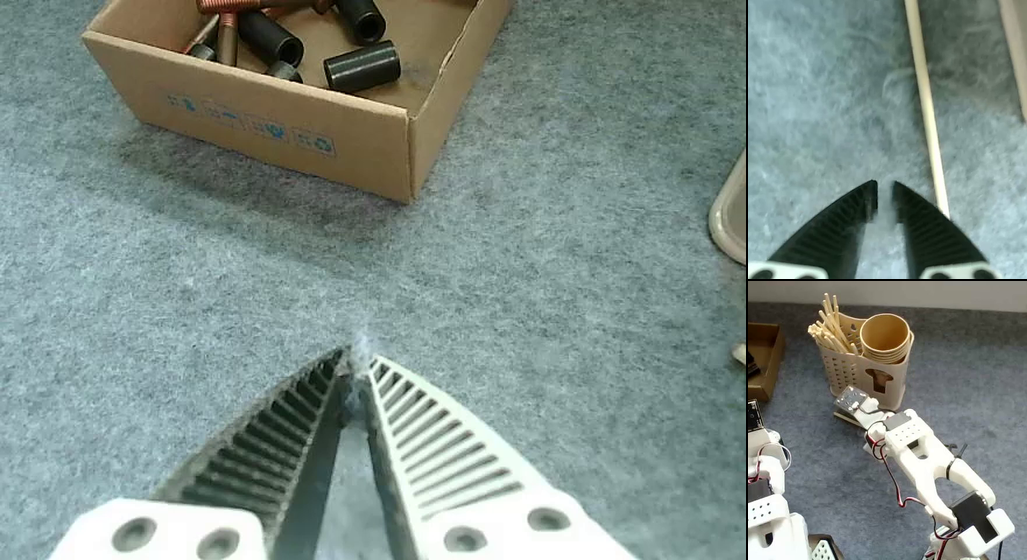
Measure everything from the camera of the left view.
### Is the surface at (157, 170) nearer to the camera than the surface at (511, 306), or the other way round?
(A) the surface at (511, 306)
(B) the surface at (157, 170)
(A) the surface at (511, 306)

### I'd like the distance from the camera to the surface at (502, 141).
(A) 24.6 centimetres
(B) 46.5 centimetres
(A) 24.6 centimetres

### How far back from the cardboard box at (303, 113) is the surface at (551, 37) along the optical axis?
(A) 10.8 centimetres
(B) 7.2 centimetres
(B) 7.2 centimetres

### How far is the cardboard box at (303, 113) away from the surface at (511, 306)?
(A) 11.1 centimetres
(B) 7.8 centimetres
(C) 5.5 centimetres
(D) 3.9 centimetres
(A) 11.1 centimetres

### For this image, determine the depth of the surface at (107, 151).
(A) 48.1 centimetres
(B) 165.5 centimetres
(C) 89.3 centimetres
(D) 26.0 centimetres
(D) 26.0 centimetres

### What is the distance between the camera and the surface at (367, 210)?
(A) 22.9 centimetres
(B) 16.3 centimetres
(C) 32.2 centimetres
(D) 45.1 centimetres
(A) 22.9 centimetres

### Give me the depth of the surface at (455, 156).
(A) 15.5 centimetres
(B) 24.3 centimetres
(B) 24.3 centimetres

